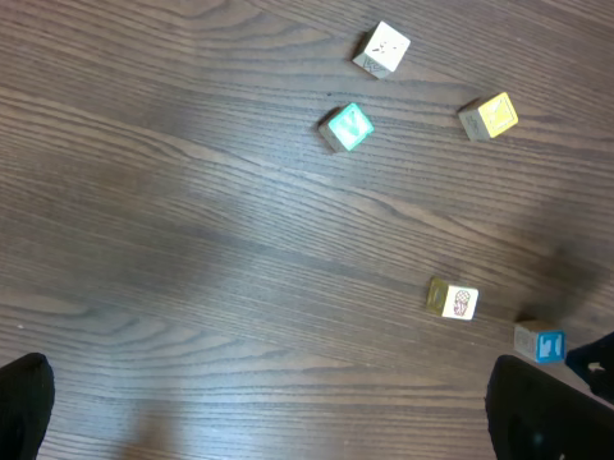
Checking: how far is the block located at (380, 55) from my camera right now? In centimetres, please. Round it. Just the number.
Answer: 34
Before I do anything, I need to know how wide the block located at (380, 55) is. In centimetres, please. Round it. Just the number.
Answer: 3
